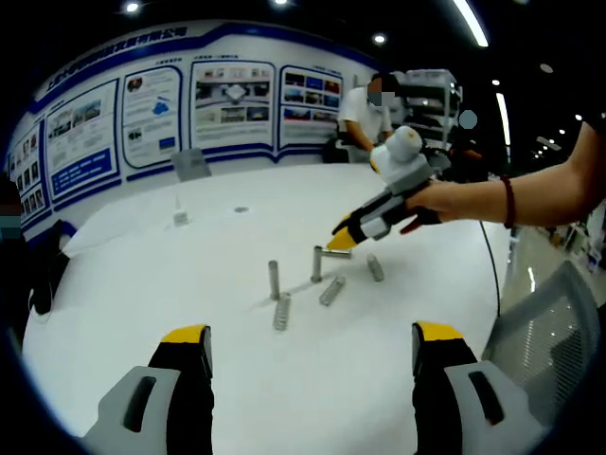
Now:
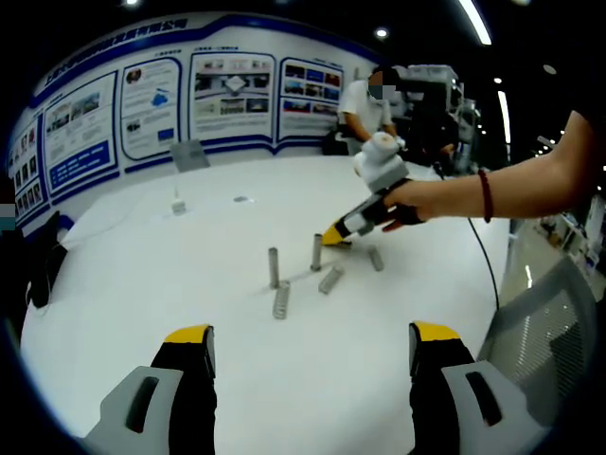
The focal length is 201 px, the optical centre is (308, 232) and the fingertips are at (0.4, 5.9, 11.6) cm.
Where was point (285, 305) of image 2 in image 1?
[285, 317]
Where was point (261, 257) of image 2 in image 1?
[261, 269]
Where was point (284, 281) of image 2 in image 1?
[285, 292]
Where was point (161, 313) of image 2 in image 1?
[161, 322]
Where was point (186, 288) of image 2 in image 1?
[186, 299]
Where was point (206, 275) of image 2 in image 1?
[207, 286]
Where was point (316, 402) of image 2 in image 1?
[317, 411]
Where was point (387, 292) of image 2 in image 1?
[389, 302]
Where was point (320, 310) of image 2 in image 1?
[321, 322]
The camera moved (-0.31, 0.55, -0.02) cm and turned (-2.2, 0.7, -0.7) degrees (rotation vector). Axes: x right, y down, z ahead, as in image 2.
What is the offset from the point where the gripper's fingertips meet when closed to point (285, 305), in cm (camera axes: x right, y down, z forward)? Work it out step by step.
In image 1: (285, 317)
Lens distortion: small
With the camera's turn undone = (285, 317) rotated by (2.2, -0.7, 0.7) degrees = (282, 308)
Disparity in x = 282 - 285 = -3 px, too small to triangulate
Estimated depth: about 22.9 cm
Right of the camera: about -2.8 cm
Down from the camera: about 8.8 cm
Offset = (right, down, depth) - fingertips = (-2.8, 8.8, 22.9) - (0.4, 5.9, 11.6) = (-3.2, 2.9, 11.3) cm
Would closing now pinch that exact spot? no
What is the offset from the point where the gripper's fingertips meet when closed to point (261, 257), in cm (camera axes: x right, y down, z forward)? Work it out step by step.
In image 1: (261, 269)
Lens distortion: small
With the camera's turn undone = (261, 269) rotated by (2.2, -0.7, 0.7) degrees = (258, 261)
Disparity in y = 261 - 257 = 4 px, too small to triangulate
Estimated depth: about 31.6 cm
Right of the camera = (x - centre x) * depth / focal length = (261 - 308) * 31.6 / 201 = -7.4 cm
Down from the camera = (y - centre y) * depth / focal length = (257 - 232) * 31.6 / 201 = 3.9 cm
Offset = (right, down, depth) - fingertips = (-7.4, 3.9, 31.6) - (0.4, 5.9, 11.6) = (-7.8, -2.0, 20.0) cm
Would closing now pinch that exact spot? no
